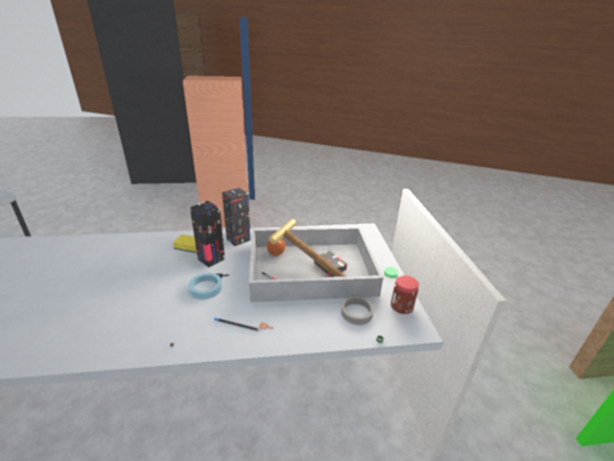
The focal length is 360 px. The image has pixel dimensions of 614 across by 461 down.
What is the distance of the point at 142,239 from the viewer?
52.36 inches

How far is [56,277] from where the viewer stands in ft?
3.706

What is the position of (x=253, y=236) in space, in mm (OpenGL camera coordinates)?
(-185, -22, -1235)

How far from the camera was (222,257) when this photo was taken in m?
1.225

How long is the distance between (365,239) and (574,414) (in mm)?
1152

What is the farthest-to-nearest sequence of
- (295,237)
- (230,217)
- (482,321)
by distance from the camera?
(230,217)
(295,237)
(482,321)

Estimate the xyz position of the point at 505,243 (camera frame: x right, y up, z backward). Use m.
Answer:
(1.419, -0.093, -2.544)

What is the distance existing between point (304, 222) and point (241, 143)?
760 millimetres

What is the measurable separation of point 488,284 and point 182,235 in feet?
3.324

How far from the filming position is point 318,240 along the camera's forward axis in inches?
52.00

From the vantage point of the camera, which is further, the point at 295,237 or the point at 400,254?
the point at 400,254

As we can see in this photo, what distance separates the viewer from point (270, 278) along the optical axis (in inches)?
45.42

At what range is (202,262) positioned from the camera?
47.73 inches

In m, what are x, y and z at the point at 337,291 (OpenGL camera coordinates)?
(0.091, -0.184, -1.075)

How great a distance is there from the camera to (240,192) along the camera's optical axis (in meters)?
1.250

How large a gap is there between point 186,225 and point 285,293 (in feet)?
5.790

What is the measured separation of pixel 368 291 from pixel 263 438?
0.719m

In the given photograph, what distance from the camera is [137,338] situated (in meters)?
0.931

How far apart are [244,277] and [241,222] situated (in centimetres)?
21.9

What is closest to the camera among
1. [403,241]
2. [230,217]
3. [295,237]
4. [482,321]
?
[482,321]

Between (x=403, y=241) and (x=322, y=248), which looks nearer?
(x=322, y=248)

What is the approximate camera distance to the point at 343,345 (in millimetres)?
936

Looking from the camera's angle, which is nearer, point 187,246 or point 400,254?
point 187,246
